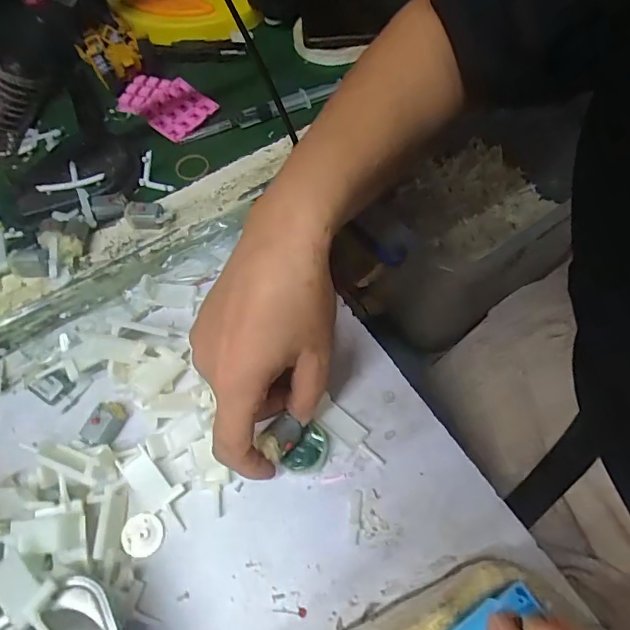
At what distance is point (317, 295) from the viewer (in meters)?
0.243

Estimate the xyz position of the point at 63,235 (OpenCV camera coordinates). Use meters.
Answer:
(-0.188, -0.059, 0.355)

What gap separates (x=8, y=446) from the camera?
32.2 cm

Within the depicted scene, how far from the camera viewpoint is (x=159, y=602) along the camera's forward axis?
27.1 centimetres

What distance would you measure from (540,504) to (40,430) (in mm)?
354

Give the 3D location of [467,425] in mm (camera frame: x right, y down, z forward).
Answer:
(126, 91, 393)

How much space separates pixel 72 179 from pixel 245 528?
0.312m

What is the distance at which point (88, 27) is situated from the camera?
0.508 meters

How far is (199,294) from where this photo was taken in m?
0.364

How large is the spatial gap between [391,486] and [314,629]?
8.9 cm

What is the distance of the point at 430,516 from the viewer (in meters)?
0.286

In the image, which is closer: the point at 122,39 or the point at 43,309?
the point at 43,309

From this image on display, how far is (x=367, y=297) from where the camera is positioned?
90.2 cm

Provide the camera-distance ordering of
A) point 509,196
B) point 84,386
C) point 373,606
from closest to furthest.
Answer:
point 373,606 < point 84,386 < point 509,196

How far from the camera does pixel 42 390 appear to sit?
32.2 centimetres

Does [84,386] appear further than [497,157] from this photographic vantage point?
No

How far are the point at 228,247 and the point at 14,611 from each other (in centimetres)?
25.8

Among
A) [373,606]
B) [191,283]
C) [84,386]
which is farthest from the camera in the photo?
[191,283]

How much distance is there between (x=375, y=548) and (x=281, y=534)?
56mm

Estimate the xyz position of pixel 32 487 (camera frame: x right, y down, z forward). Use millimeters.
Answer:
(-172, 105, 289)

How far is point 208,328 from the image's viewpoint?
0.254 metres

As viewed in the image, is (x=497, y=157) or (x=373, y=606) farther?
(x=497, y=157)

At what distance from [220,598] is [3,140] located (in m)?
0.431
